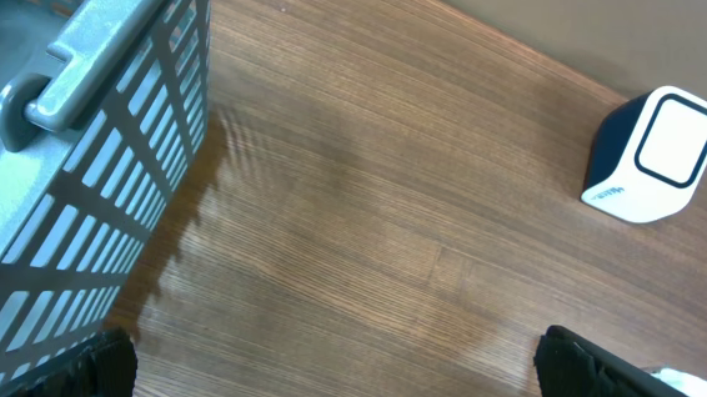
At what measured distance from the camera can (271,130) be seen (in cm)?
40.6

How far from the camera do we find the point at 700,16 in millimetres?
407

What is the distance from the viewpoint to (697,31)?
0.422 m

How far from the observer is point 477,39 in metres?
0.491

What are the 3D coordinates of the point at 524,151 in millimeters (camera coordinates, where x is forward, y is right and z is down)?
(468, 193, -53)

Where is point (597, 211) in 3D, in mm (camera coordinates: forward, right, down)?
(471, 279, 15)

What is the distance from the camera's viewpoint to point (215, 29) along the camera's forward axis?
1.371 ft

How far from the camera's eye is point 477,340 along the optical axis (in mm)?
403

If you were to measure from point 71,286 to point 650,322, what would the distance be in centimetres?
54.1

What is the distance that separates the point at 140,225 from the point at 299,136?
185mm

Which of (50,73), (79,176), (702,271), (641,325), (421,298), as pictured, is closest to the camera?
(50,73)

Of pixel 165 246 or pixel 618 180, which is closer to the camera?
pixel 165 246

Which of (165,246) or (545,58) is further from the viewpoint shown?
(545,58)

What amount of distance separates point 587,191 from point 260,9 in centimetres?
41.0

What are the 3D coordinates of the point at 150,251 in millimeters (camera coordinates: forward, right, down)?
(351, -180, 47)

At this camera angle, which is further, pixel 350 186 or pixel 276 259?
pixel 350 186

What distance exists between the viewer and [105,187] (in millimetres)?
173

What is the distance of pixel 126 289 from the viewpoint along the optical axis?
0.339 metres

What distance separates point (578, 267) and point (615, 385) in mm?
431

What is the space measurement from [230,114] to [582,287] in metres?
0.414

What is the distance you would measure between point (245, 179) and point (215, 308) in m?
0.123

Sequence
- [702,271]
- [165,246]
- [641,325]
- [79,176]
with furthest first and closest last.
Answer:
[702,271] > [641,325] > [165,246] > [79,176]

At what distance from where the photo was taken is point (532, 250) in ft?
1.445
